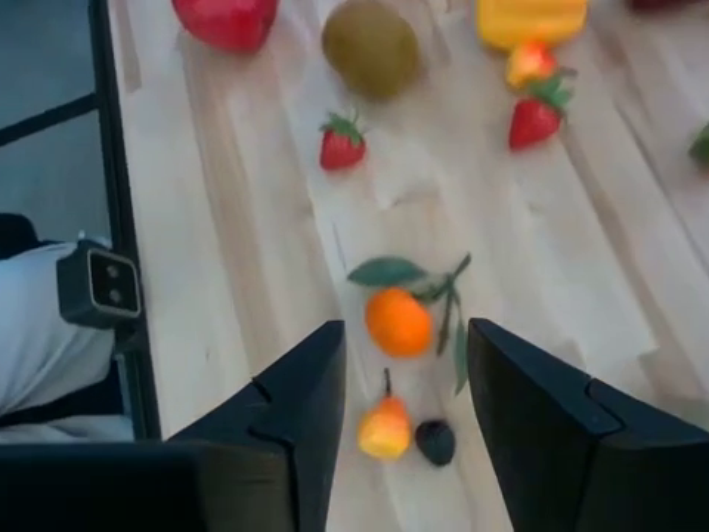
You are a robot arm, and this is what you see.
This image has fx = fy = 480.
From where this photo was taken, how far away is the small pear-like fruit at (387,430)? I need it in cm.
27.1 cm
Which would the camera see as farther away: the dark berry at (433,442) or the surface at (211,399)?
the surface at (211,399)
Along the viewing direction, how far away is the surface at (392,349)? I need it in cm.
28.3 cm
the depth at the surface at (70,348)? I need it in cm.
60.0 cm
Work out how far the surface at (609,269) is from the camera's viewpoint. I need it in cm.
29.1 cm
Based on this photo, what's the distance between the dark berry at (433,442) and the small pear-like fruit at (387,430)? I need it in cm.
2.7 cm
